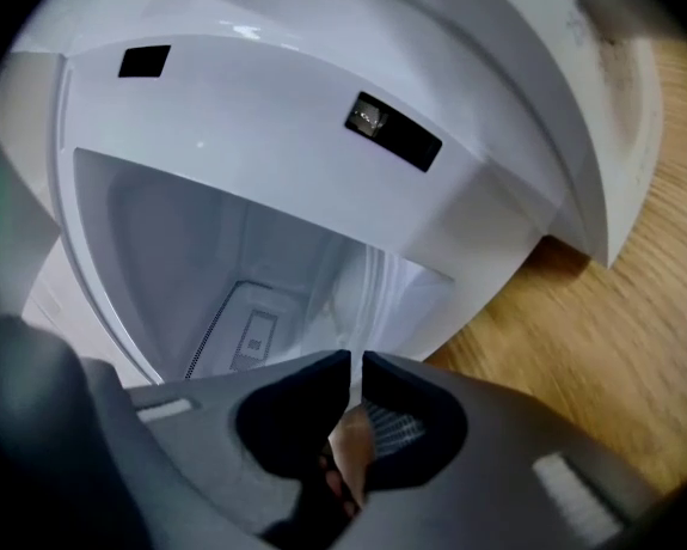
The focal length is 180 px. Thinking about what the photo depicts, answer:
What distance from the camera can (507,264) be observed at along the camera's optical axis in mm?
65

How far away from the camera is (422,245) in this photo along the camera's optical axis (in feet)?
0.191

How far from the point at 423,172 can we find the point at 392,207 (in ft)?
0.046

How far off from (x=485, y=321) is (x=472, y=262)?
6.2 centimetres

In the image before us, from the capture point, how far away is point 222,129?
0.118 ft

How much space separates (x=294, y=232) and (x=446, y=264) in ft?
1.031

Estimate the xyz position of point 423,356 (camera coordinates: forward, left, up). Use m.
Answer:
(0.116, -0.056, -0.059)

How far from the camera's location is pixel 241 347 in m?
0.293

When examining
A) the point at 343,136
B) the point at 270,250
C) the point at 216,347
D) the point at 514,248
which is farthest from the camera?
the point at 270,250

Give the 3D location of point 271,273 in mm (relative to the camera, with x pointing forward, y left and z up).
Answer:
(379, 155, 3)

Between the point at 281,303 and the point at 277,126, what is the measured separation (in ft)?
1.236

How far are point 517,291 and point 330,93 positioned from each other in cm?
13.0

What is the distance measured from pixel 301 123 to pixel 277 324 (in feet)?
1.196

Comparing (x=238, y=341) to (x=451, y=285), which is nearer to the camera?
(x=451, y=285)

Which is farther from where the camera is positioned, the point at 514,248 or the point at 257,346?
the point at 257,346

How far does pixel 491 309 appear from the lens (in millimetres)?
94

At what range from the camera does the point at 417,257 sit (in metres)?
0.061

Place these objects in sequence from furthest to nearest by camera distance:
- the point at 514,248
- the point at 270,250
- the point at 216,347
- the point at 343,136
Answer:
the point at 270,250
the point at 216,347
the point at 514,248
the point at 343,136

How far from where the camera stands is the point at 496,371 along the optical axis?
0.080 meters

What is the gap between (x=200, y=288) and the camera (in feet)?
0.870

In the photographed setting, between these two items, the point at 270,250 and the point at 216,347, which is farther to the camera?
the point at 270,250

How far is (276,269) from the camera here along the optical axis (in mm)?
376

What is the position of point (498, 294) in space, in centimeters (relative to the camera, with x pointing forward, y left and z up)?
(9.2, -9.8, -1.4)
